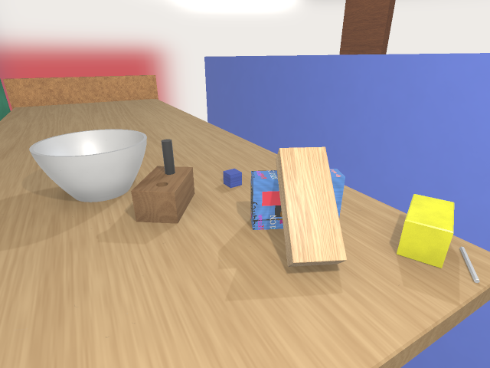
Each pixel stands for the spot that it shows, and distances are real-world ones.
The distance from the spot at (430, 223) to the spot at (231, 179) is 310 millimetres.
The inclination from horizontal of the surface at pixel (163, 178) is 1°.
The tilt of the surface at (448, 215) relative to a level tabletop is 0°.
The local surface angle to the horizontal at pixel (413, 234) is 90°.
